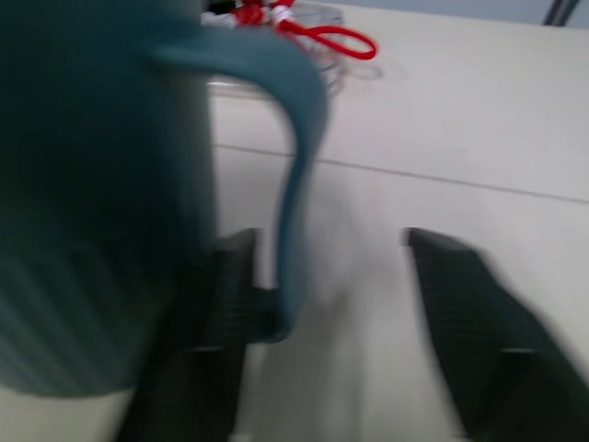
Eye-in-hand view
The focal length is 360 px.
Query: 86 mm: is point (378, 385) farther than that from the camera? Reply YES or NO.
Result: YES
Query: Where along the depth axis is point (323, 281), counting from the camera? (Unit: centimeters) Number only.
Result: 14.1
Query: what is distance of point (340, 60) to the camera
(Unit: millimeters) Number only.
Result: 318
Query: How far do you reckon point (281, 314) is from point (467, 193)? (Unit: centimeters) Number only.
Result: 14.2
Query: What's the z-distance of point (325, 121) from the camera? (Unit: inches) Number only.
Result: 3.1
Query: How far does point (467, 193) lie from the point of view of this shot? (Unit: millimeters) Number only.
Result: 192
